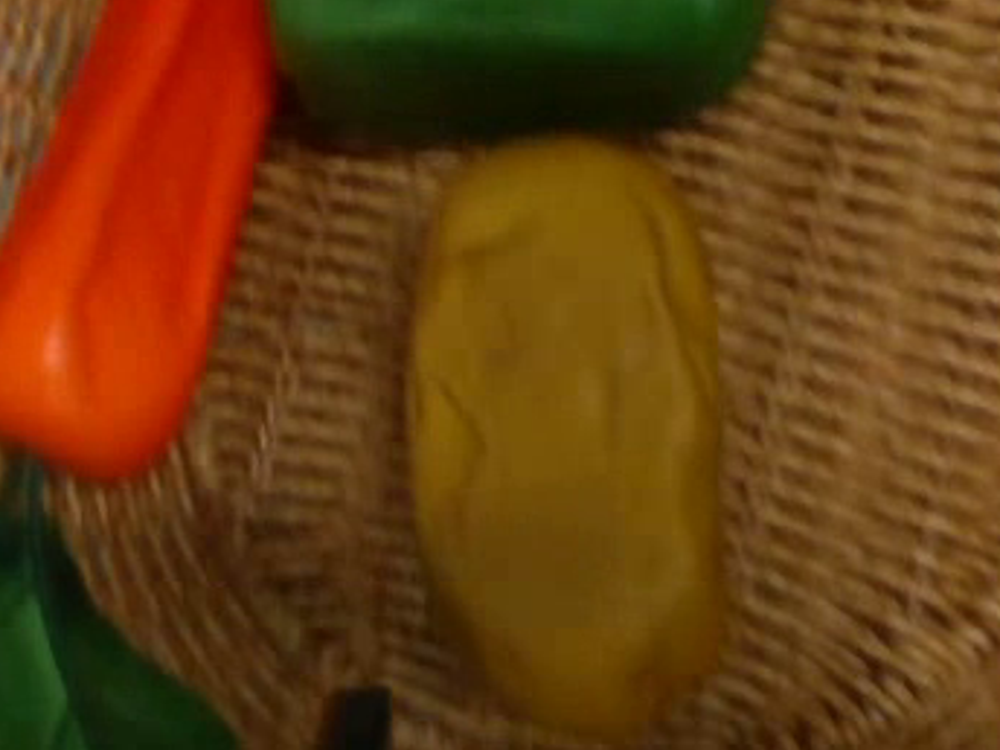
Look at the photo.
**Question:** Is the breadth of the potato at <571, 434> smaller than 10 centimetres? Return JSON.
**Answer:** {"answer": true}

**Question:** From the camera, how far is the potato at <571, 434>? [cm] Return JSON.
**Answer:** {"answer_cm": 26.1}

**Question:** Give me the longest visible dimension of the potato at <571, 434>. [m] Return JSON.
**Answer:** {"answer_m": 0.091}

